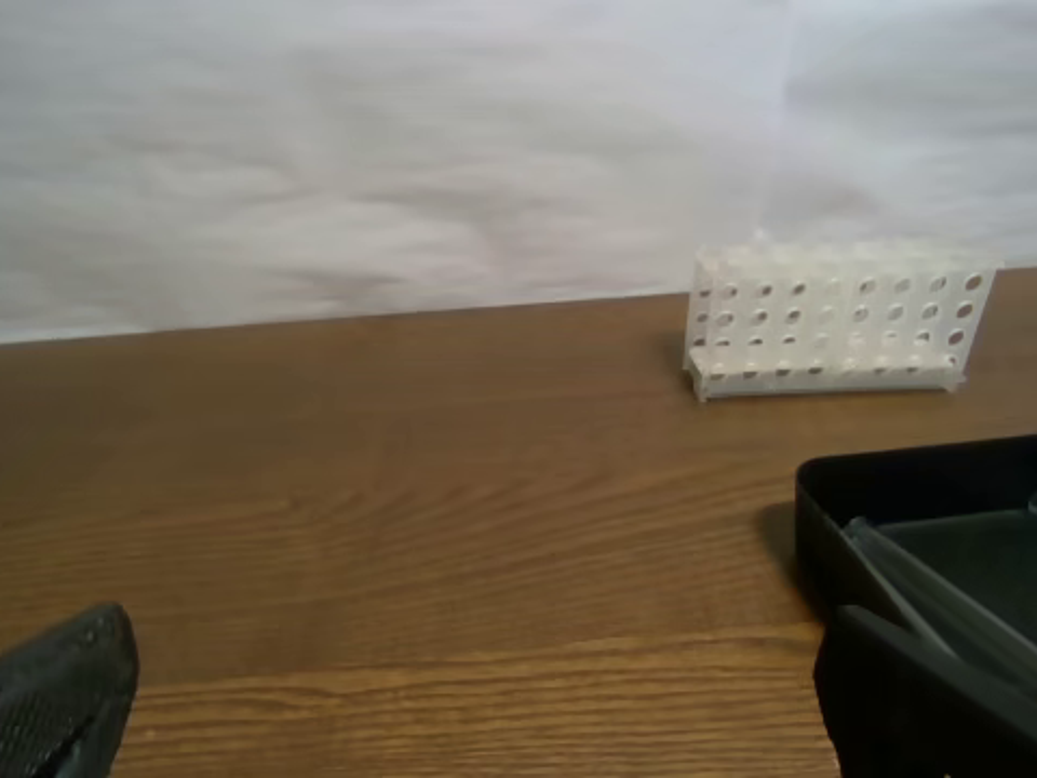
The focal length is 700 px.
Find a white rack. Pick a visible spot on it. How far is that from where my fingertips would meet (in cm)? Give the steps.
Where the fingertips would meet: pixel (474, 649), depth ≈ 9.7 cm
White rack: pixel (824, 316), depth ≈ 45.4 cm
Ahead = object depth − fingertip depth = 45.4 − 9.7 = 35.7 cm
Right of the fingertips ≈ 22.9 cm
Down from the fingertips ≈ -8.5 cm
Straight-line distance = √(ahead² + right² + down²) = √(35.7² + 22.9² + (-8.5)²) = 43.3 cm
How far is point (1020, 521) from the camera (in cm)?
35.8
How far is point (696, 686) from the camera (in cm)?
28.8
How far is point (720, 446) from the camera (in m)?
0.435
